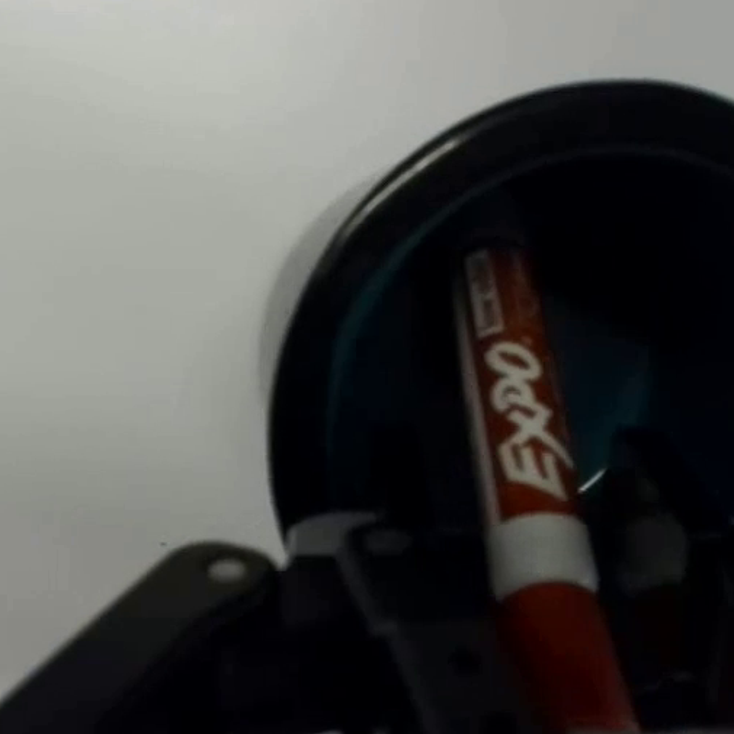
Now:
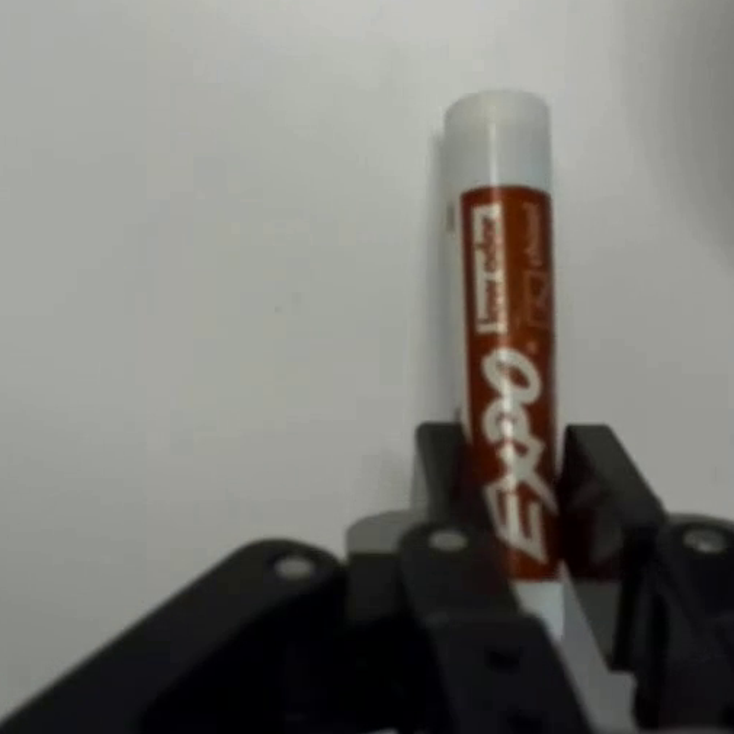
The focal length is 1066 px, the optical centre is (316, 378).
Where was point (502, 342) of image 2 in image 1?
moved
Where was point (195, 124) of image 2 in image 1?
out of view
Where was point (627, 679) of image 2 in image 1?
on the gripper
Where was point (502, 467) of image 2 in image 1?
moved
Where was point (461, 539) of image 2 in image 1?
on the gripper
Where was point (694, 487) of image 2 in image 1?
hidden
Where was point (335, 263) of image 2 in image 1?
hidden
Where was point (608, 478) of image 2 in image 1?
on the gripper
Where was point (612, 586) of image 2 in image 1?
on the gripper
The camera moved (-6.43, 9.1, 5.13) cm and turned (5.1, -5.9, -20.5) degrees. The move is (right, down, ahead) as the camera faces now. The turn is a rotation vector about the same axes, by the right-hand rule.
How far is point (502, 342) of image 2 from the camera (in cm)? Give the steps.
Same point in image 1: it moved, so can't triangulate
Depth ≈ 17.2 cm
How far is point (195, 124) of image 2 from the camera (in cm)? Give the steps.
Same point in image 1: out of view, so can't triangulate
Depth ≈ 19.9 cm
